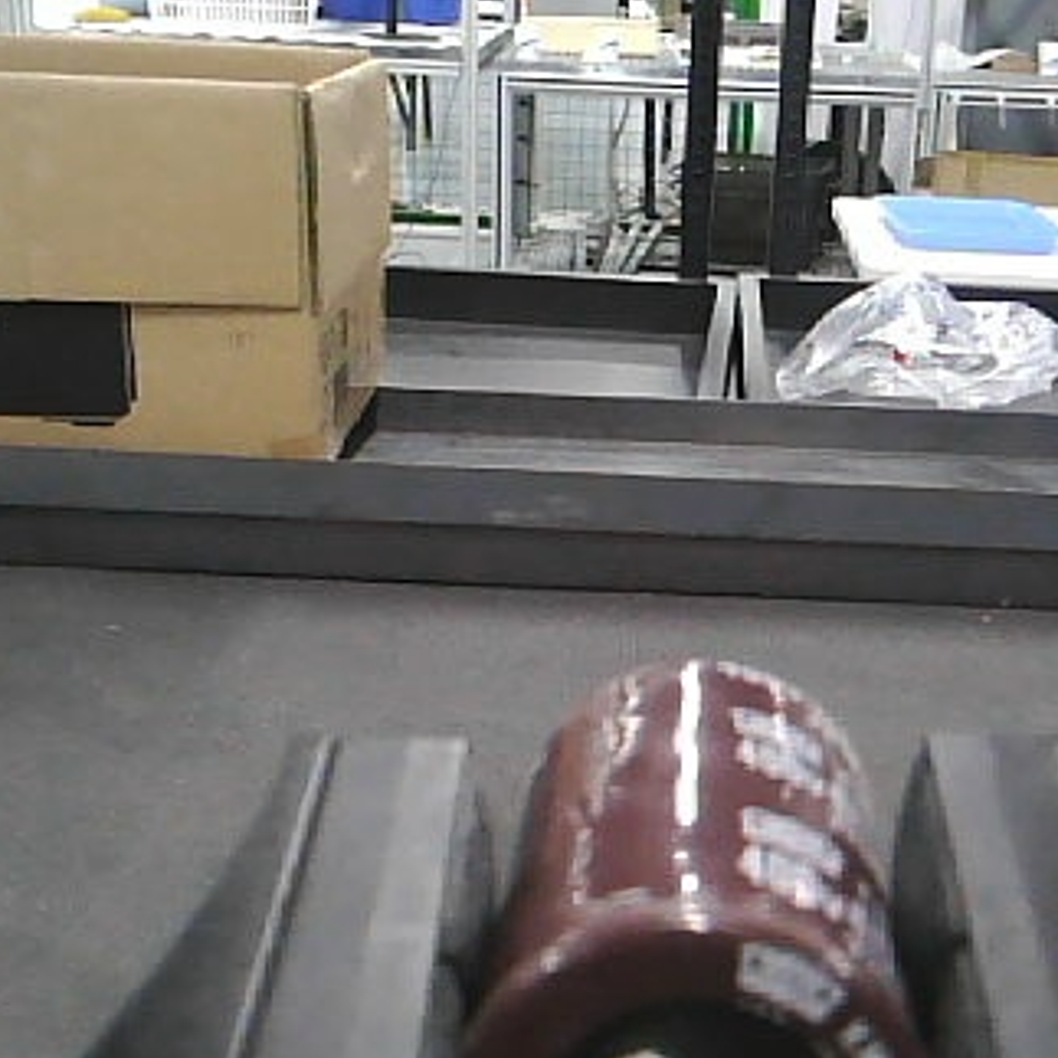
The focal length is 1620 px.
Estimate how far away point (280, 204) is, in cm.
91.8
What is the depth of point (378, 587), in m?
0.944
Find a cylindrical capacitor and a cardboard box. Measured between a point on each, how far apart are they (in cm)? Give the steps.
Cylindrical capacitor: at (702, 994), depth: about 9.3 cm
Cardboard box: at (37, 224), depth: about 91.5 cm
Offset in the image plane: about 39.1 cm
Depth offset = 91.5 - 9.3 = 82.2 cm
Total distance = sqrt(offset in the image plane^2 + depth offset^2) = sqrt(39.1^2 + 82.2^2) = 91.0 cm
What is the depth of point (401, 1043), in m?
0.082
